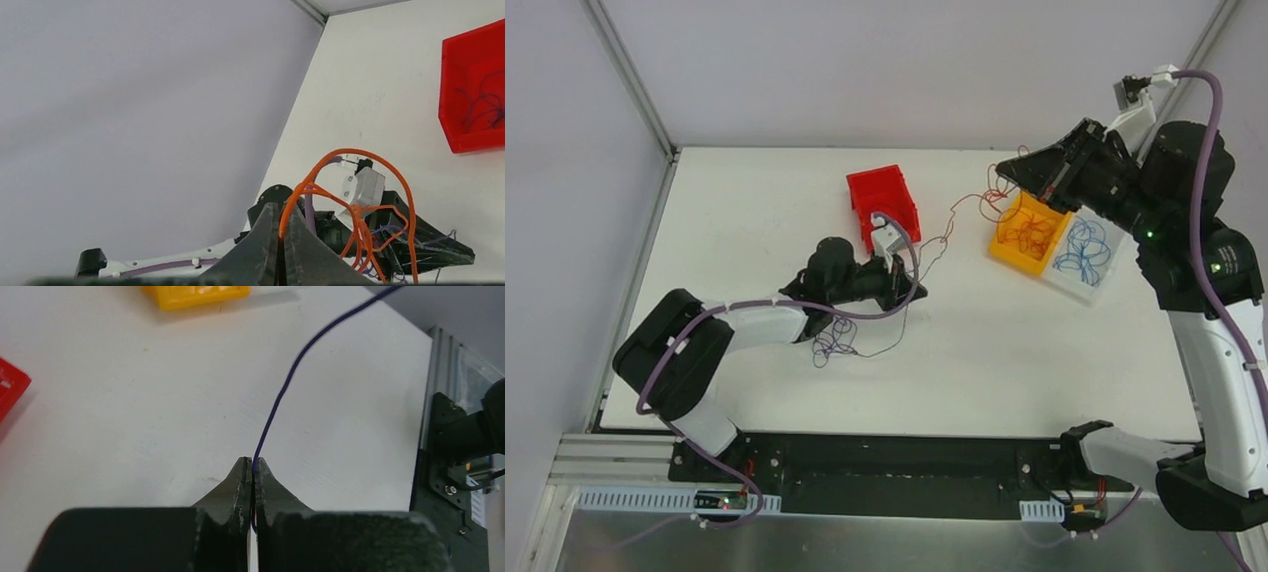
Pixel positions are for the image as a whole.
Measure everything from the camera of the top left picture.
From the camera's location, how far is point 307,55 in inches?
40.46

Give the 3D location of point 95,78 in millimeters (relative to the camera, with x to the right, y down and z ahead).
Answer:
(-308, -125, 768)

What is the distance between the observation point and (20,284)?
0.744 metres

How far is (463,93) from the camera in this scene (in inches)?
22.31

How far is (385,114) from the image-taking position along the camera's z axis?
28.05 inches

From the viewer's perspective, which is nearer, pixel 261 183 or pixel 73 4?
pixel 73 4

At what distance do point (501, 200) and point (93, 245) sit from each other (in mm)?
766

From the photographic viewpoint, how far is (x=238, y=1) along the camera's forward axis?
2.968 feet

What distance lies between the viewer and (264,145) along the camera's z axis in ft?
3.255

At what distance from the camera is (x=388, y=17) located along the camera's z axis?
2.662 ft

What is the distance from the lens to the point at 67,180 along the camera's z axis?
765 millimetres

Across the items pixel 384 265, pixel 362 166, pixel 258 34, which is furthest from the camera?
pixel 258 34

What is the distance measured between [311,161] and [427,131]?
273 millimetres

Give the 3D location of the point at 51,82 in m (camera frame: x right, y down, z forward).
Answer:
(-0.373, -0.112, 0.732)

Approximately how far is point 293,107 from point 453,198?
50.0 centimetres

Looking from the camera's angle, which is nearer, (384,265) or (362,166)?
(362,166)

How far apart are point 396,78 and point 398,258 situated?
440mm
